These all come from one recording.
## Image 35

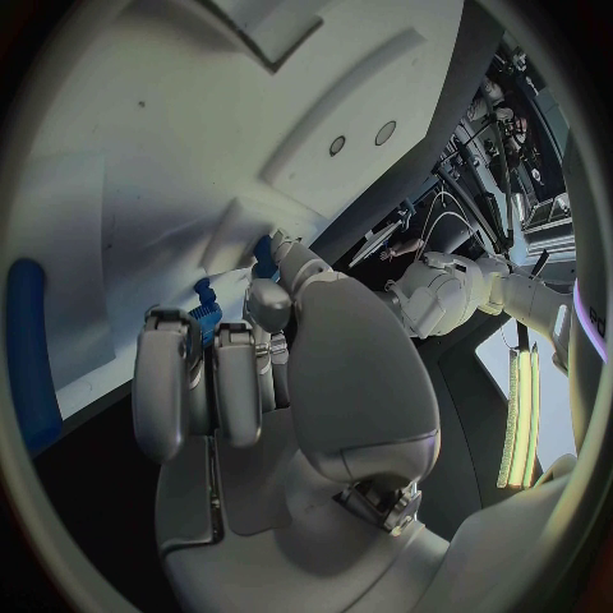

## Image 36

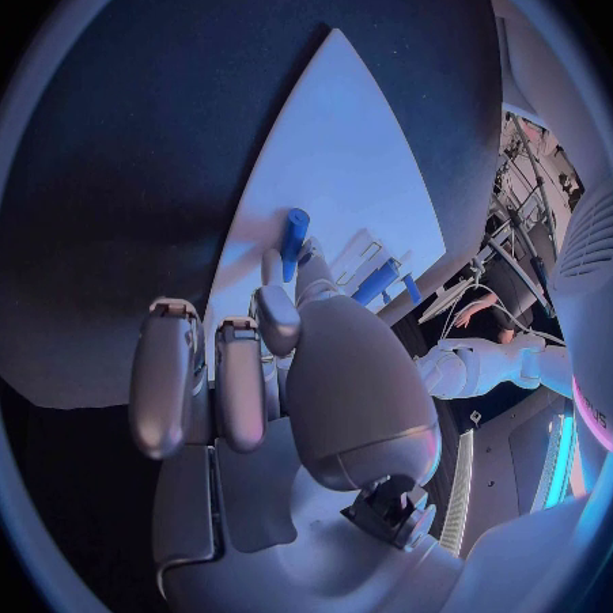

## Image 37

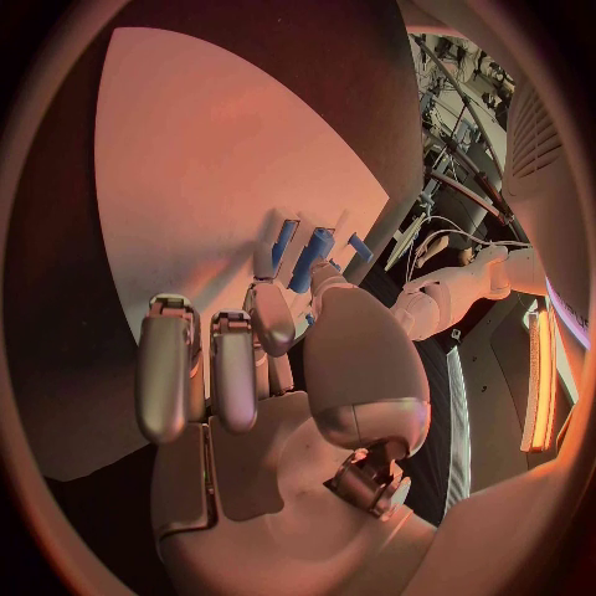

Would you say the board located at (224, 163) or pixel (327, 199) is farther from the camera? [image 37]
pixel (327, 199)

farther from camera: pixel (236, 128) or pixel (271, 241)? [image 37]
pixel (271, 241)

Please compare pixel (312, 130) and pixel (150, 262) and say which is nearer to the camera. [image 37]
pixel (150, 262)

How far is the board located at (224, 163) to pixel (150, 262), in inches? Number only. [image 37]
2.5

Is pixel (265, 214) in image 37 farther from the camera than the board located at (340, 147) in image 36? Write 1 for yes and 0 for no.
1

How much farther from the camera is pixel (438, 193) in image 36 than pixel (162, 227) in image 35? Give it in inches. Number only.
3.9

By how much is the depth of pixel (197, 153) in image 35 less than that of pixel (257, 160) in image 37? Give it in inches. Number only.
1.6

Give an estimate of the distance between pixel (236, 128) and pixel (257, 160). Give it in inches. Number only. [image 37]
0.9

